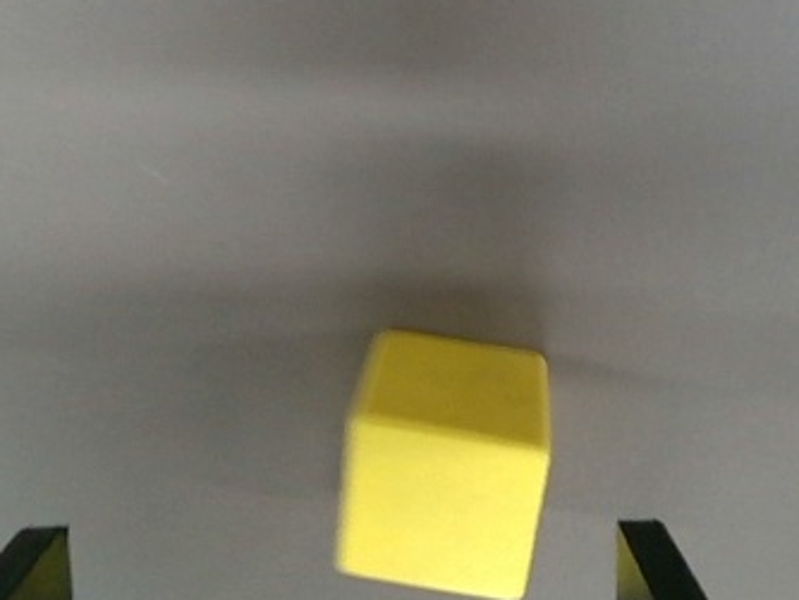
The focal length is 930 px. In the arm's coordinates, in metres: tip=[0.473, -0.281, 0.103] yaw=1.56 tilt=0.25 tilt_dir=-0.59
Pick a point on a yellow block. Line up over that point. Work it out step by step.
Yellow block: pixel (446, 462)
Where the gripper would land: (416, 285)
Gap right in the picture ≈ 0.012 m
Gap up in the picture ≈ -0.026 m
Picture right, in the arm's axes = (cos(yaw), sin(yaw)) = (cos(1.56), sin(1.56)) = (0.011, 1.000)
Picture up, in the arm's axes = (-sin(yaw), cos(yaw)) = (-1.000, 0.011)
Move = gap right · picture right + gap up · picture up = 0.012 · (0.011, 1.000) + (-0.026) · (-1.000, 0.011) = (0.026, 0.012) m
Target = tip + move = (0.473, -0.281) + (0.026, 0.012) = (0.499, -0.269) m
Length of the move = √(0.026² + 0.012²) = 0.029 m
Lined up already (within 0.02 m)? 0.029 ≥ 0.02, so no
